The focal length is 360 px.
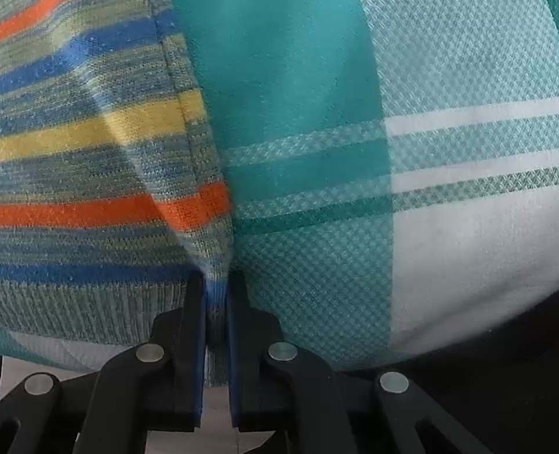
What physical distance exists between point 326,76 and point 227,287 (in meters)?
0.063

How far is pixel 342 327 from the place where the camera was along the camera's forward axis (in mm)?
102

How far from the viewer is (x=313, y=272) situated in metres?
0.097

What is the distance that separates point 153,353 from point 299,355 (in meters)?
0.031

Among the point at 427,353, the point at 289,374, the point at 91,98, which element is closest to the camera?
the point at 289,374

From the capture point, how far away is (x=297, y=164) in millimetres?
92

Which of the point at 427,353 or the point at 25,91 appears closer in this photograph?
the point at 25,91

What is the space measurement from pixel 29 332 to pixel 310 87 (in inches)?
5.11

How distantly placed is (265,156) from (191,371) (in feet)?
0.184

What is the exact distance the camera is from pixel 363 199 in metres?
0.092

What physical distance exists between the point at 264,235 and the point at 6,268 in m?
0.093

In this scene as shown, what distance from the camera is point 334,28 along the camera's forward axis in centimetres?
8.6

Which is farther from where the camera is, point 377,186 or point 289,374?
point 377,186

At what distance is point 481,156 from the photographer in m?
0.088

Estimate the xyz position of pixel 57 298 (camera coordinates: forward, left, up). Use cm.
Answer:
(10.4, 7.4, -2.6)

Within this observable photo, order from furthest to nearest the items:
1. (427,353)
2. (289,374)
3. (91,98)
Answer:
(427,353) → (91,98) → (289,374)

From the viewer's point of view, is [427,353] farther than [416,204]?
Yes

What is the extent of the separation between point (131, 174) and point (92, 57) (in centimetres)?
3.9

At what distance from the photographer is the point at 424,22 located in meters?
0.082

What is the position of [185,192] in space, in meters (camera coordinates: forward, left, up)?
(0.092, 0.025, 0.009)

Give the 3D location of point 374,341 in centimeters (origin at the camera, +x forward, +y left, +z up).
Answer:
(10.4, -3.0, -3.5)

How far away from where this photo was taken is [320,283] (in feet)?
0.322

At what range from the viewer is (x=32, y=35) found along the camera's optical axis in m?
0.092
